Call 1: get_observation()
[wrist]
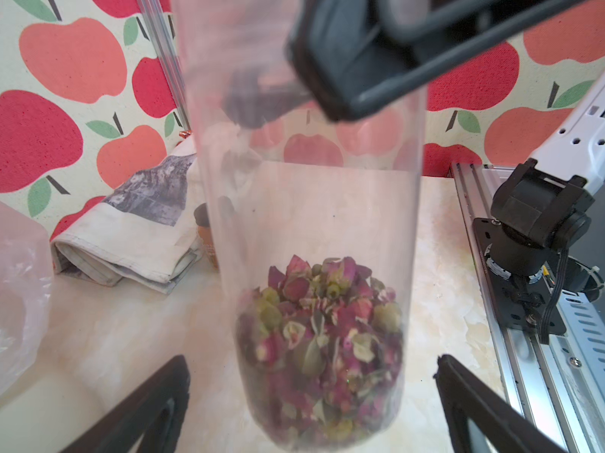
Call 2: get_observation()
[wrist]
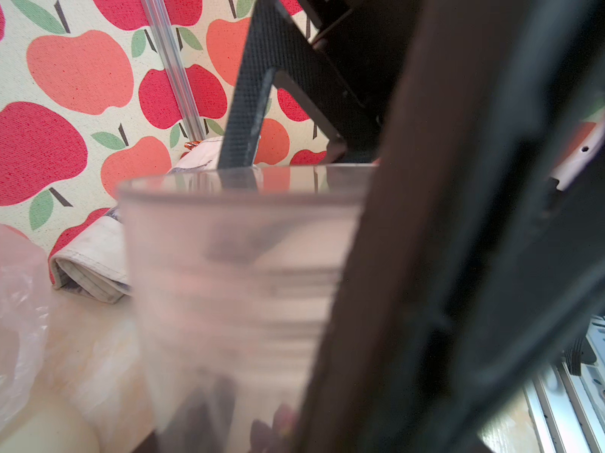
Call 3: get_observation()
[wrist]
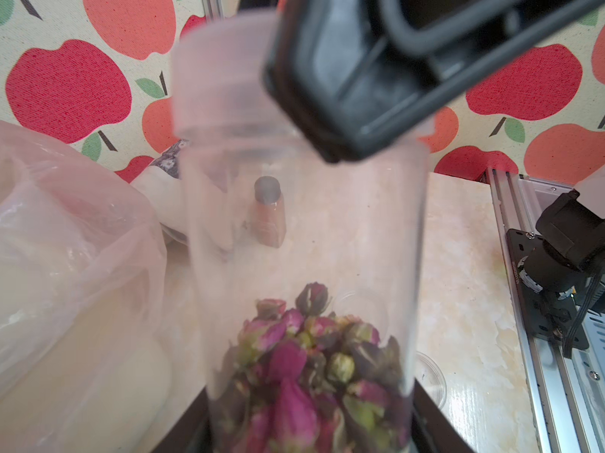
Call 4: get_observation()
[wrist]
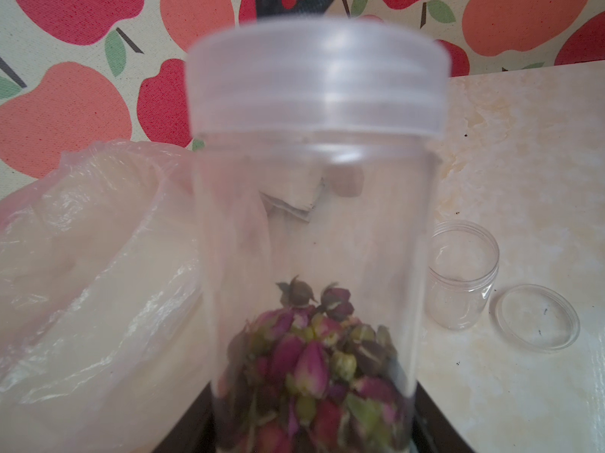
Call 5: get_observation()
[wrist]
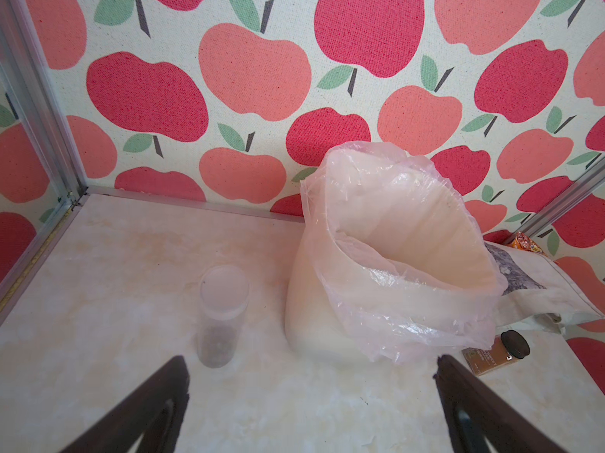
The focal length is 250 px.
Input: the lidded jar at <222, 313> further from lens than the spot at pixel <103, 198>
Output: no
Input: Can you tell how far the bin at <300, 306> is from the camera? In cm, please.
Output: The depth is 35.2 cm.
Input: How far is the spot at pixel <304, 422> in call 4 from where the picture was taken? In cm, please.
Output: That's 5.4 cm.
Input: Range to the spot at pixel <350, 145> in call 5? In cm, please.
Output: 35.4 cm.
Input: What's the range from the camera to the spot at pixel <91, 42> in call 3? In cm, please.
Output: Estimated at 44.8 cm.
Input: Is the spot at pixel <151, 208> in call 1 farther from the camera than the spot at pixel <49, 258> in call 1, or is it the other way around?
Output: The spot at pixel <151, 208> in call 1, by depth.
